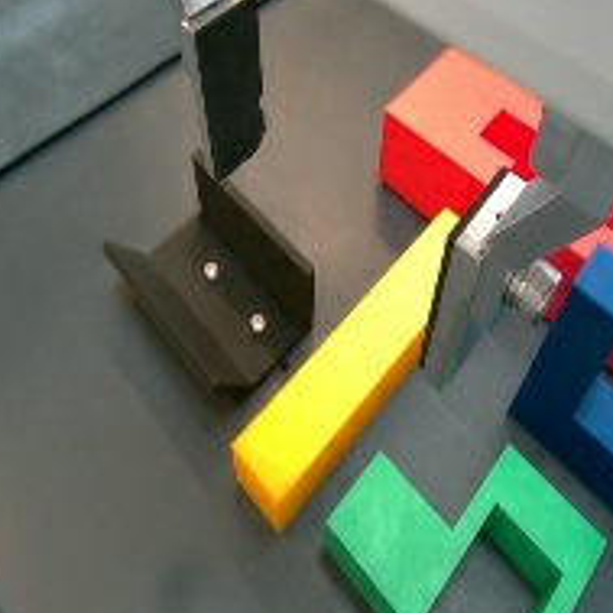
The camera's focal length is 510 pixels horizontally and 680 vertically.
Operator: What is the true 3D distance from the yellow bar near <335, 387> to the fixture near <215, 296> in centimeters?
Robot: 11.5 centimetres.
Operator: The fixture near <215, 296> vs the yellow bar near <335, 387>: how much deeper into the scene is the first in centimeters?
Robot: 7.0 centimetres.
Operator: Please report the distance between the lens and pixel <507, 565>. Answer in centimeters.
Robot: 28.2 centimetres.
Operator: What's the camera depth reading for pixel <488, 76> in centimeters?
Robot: 40.7 centimetres.
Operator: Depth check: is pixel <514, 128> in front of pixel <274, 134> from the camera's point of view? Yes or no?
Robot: Yes.
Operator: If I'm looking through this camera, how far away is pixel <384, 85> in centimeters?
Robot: 48.8 centimetres.
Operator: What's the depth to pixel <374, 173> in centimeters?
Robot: 43.2 centimetres.
